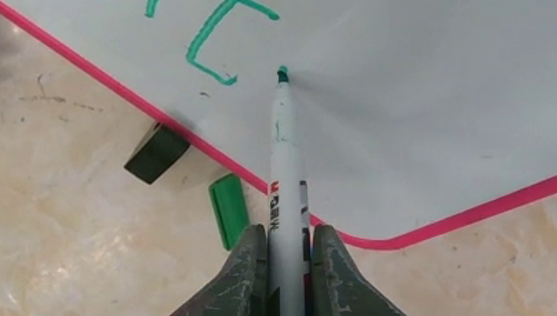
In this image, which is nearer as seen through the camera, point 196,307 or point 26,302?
point 196,307

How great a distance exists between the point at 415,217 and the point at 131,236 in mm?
127

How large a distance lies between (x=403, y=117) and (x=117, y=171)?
0.136 metres

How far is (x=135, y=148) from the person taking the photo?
258mm

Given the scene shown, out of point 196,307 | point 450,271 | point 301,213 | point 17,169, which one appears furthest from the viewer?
point 450,271

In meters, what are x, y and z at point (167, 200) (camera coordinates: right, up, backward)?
(-0.048, -0.019, -0.266)

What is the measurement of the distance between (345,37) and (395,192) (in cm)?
6.7

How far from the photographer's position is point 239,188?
261 millimetres

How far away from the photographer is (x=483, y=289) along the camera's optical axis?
29.6 centimetres

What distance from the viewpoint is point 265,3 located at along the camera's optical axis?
0.534 feet

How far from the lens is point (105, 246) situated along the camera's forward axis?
0.268 m

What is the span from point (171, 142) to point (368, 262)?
4.57 inches

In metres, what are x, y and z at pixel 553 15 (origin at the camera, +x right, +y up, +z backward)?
(0.062, 0.032, -0.130)

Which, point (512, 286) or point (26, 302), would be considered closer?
point (26, 302)

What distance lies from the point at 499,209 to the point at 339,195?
0.058 metres

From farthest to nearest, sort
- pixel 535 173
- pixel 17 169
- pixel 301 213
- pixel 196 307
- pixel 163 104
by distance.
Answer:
pixel 17 169 > pixel 163 104 > pixel 535 173 > pixel 301 213 > pixel 196 307

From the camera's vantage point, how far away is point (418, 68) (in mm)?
158

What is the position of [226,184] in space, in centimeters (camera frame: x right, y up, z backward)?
(-2.2, -1.1, -25.9)

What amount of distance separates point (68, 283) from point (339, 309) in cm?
21.0

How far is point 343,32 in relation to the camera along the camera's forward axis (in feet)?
0.524

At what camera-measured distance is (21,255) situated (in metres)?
0.264

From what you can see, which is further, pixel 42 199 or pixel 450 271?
pixel 450 271

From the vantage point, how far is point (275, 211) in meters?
0.146
